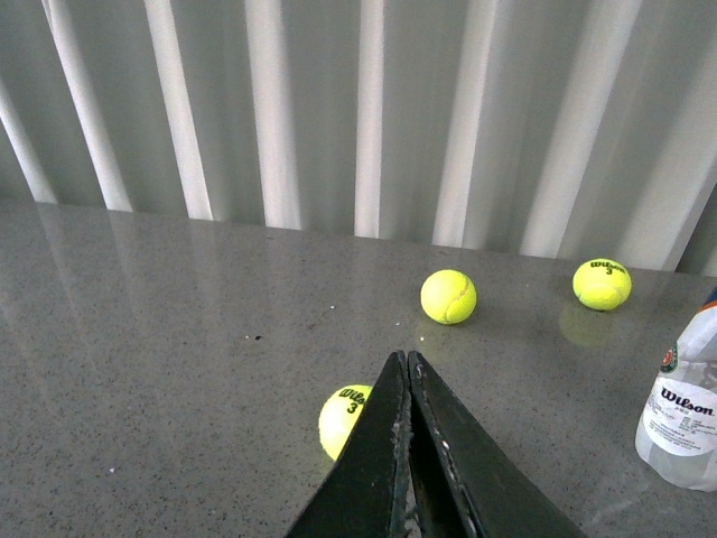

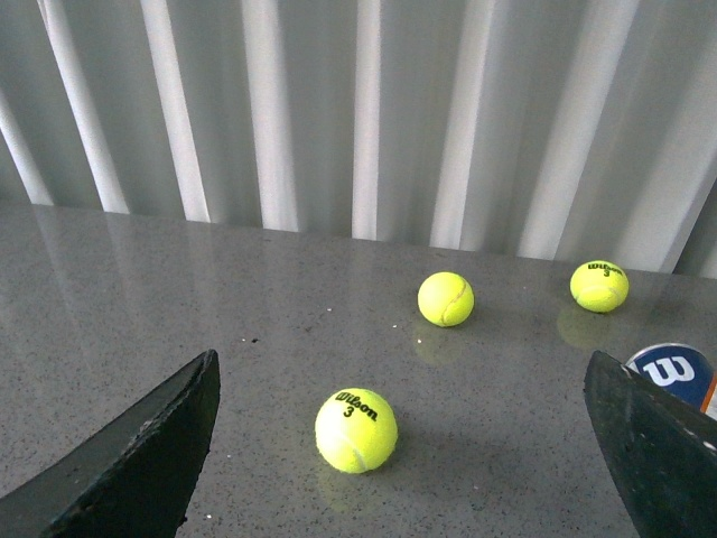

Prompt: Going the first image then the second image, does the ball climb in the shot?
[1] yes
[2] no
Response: 2

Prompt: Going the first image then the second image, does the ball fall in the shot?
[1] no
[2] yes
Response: 2

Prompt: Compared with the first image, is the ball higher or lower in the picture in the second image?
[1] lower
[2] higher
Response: 1

